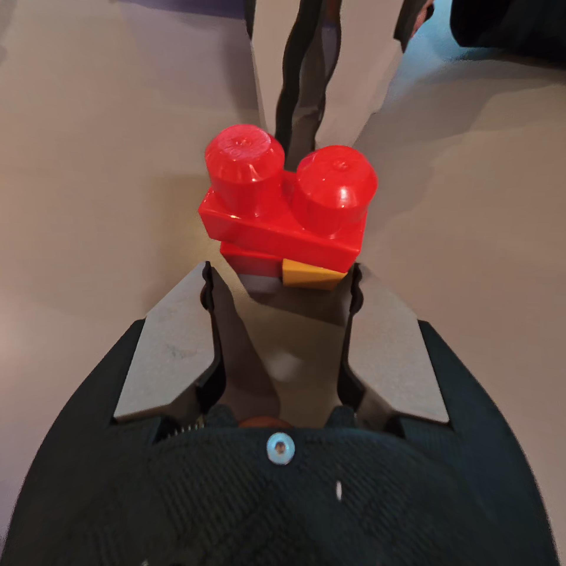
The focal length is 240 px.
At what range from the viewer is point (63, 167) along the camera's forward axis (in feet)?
0.563

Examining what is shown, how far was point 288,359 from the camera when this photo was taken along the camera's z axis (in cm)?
14.0

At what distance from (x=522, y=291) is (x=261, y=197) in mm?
174

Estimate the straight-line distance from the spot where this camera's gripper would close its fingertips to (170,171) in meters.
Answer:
0.105

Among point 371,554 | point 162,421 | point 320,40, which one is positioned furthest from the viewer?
point 320,40

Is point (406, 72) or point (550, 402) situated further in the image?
point (406, 72)

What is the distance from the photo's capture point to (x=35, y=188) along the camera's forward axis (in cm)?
16.8

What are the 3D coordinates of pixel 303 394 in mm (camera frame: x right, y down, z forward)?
(12, 64, 136)

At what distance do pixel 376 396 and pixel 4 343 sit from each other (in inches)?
8.22

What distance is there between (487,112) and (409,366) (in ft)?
0.727

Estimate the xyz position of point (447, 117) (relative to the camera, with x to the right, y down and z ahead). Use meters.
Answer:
(0.124, -0.125, 0.179)

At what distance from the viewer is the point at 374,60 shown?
0.306 ft

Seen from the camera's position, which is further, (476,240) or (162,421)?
(476,240)

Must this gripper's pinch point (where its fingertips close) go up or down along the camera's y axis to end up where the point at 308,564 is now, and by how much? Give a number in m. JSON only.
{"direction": "down", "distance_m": 0.058}

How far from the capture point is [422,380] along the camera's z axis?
2.66 inches

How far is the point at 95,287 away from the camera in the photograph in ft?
0.496

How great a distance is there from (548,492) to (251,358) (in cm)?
17.1

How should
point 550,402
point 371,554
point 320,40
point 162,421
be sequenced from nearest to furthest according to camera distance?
point 371,554 → point 162,421 → point 550,402 → point 320,40

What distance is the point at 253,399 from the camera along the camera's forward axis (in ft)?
0.444

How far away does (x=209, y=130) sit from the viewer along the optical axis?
17.9 cm

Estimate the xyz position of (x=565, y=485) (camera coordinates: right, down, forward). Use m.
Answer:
(0.148, 0.106, 0.124)

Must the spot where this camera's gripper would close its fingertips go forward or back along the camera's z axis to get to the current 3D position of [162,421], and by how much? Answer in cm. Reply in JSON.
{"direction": "back", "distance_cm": 9.4}

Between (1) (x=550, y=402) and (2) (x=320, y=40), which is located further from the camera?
(2) (x=320, y=40)

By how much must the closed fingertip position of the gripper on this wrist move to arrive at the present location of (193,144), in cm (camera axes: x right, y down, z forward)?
(-6.6, -8.8, 2.3)

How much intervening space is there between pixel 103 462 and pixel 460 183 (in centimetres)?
22.7

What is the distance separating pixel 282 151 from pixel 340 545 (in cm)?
9.6

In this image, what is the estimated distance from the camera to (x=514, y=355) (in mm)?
140
